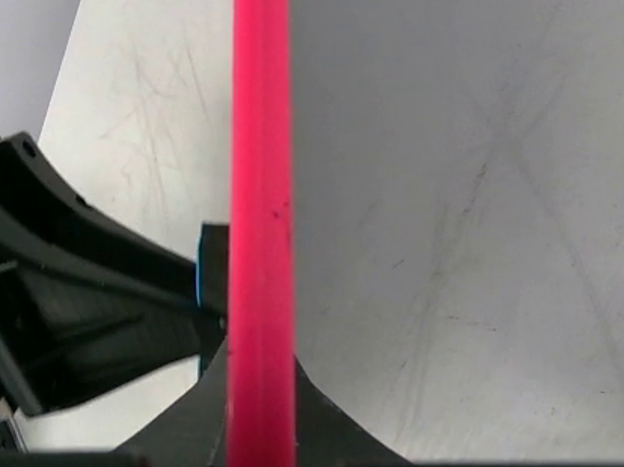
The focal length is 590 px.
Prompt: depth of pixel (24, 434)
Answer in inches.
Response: 21.4

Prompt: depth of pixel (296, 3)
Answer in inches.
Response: 14.4

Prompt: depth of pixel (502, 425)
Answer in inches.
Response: 8.5

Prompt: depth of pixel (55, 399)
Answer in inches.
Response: 8.5

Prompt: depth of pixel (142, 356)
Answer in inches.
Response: 8.8

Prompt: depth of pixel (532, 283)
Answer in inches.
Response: 8.7

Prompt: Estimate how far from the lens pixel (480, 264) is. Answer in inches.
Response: 9.4

